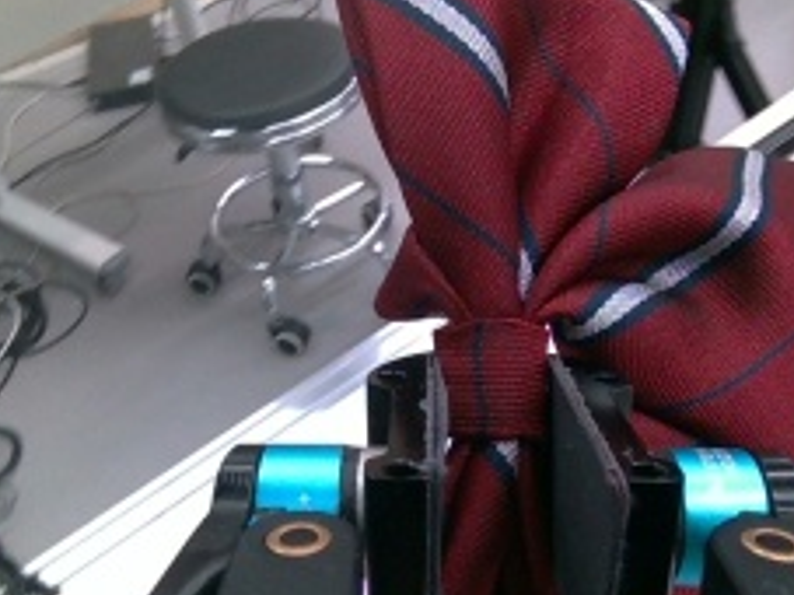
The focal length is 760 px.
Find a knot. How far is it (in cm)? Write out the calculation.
Position in the image: (487, 351)
Edges: (491, 320), (491, 439)
Size in pixels = 439 − 320 = 119 px
True size ≈ 1.5 cm
Distance = focal length × true size ÷ size in pixels = 760 × 1.5 ÷ 119 = 9.6 cm
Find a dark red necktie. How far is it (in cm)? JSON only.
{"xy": [690, 264], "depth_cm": 9.8}
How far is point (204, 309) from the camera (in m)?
1.405
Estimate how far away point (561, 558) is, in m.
0.093
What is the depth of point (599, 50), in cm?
9.2
